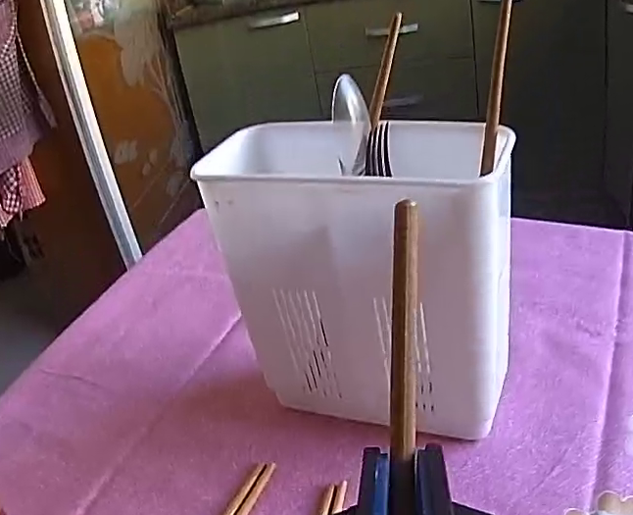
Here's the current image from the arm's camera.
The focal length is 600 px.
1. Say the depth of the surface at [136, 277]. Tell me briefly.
Maybe 1.7 feet.
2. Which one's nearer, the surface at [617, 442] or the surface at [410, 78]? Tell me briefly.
Should be the surface at [617, 442].
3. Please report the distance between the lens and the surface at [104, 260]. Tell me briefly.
Maybe 4.8 feet.
